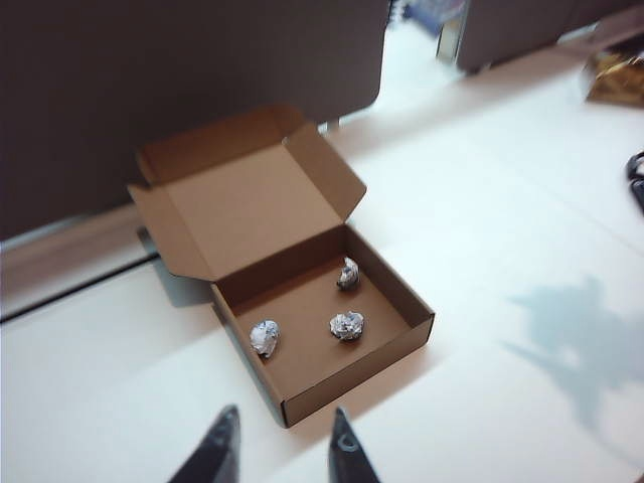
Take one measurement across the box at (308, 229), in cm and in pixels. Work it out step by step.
Real span ≈ 23.1 cm
Endpoints: (212, 289), (361, 198)
Span in pixels = √((361 - 212)² + (289 - 198)²) = 175 px
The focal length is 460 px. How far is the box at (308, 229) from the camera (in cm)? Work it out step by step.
Distance from the camera = focal length × real span / span in pixels = 460 × 23.1 / 175 = 60.7 cm
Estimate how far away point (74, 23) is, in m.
0.531
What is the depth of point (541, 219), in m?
0.720
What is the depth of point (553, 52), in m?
1.096
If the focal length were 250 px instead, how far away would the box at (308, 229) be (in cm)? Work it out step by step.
Distance from the camera = focal length × real span / span in pixels = 250 × 23.1 / 175 = 33.0 cm
